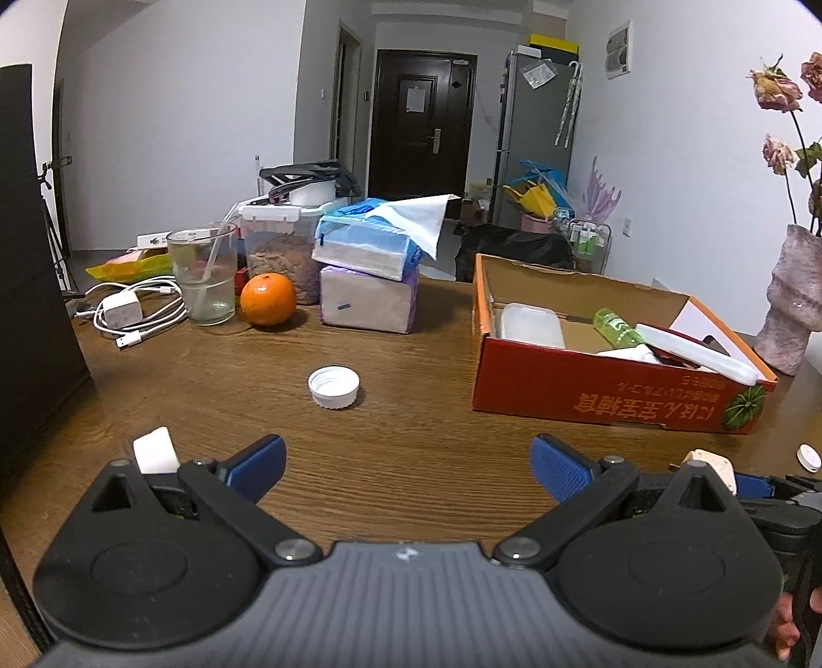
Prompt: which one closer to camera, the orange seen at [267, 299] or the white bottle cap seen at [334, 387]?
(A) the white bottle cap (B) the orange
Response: (A)

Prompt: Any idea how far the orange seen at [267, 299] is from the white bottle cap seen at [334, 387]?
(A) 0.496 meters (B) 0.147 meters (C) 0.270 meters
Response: (B)

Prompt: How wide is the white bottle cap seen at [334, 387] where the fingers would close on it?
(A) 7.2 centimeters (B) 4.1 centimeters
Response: (B)

